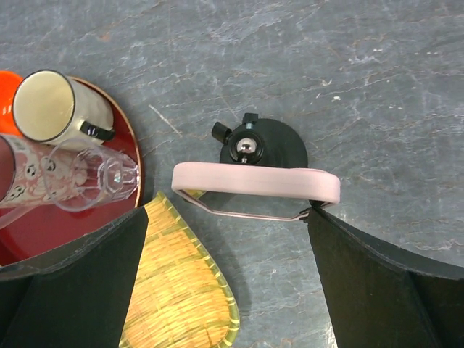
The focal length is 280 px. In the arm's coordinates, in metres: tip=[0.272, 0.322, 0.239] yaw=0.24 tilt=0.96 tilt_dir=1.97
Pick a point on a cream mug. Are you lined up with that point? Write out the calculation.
Cream mug: pixel (55, 109)
Spot straight below the gripper: (266, 204)
Error right in the image: about -0.251 m
Error up in the image: about 0.119 m
Image right, in the arm's axes = (cos(yaw), sin(yaw)) = (cos(0.24), sin(0.24)) = (0.971, 0.238)
Image up, in the arm's axes = (-sin(yaw), cos(yaw)) = (-0.238, 0.971)
Move = error right * image right + error up * image up = -0.251 * (0.971, 0.238) + 0.119 * (-0.238, 0.971) = (-0.272, 0.056) m
New position = tip + move = (0.272, 0.322) + (-0.272, 0.056) = (0.000, 0.378) m
Distance to move = sqrt((-0.272)^2 + 0.056^2) = 0.278 m
Lined up (within 0.02 m)? 0.278 >= 0.02, so no
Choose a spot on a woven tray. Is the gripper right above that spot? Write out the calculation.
Woven tray: pixel (183, 307)
Spot straight below the gripper: (266, 204)
Error right in the image: about -0.111 m
Error up in the image: about -0.138 m
Image right, in the arm's axes = (cos(yaw), sin(yaw)) = (cos(0.24), sin(0.24)) = (0.971, 0.238)
Image up, in the arm's axes = (-sin(yaw), cos(yaw)) = (-0.238, 0.971)
Move = error right * image right + error up * image up = -0.111 * (0.971, 0.238) + (-0.138) * (-0.238, 0.971) = (-0.075, -0.160) m
New position = tip + move = (0.272, 0.322) + (-0.075, -0.160) = (0.197, 0.162) m
Distance to move = sqrt((-0.075)^2 + (-0.160)^2) = 0.177 m
Lined up (within 0.02 m)? 0.177 >= 0.02, so no
